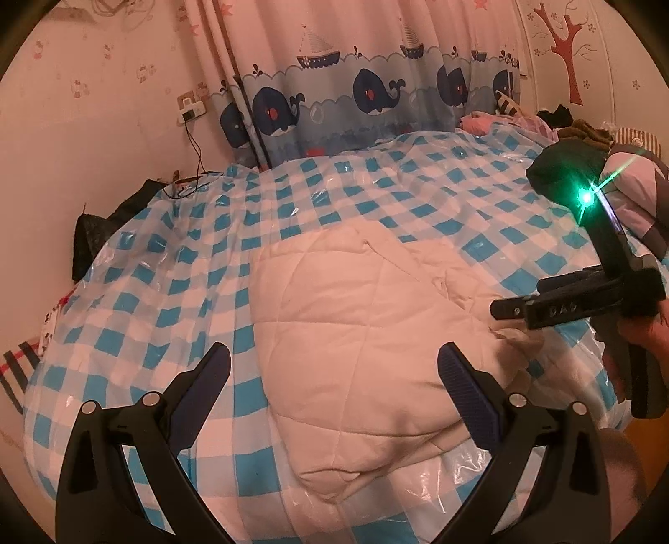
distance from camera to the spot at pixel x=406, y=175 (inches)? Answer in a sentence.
The camera sees the spot at pixel x=406, y=175 at a depth of 29.8 in.
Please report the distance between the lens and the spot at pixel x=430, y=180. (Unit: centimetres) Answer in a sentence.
Seen from the camera, the spot at pixel x=430, y=180 lies at a depth of 69.2 cm.
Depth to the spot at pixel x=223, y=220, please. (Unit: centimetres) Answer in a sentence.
The distance from the camera to the spot at pixel x=223, y=220 is 71.9 cm.
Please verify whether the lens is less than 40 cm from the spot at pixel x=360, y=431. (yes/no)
Yes.
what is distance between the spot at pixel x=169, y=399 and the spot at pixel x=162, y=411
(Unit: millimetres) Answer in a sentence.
The distance of the spot at pixel x=169, y=399 from the spot at pixel x=162, y=411 is about 6 mm.
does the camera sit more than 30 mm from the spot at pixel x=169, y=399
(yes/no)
Yes.
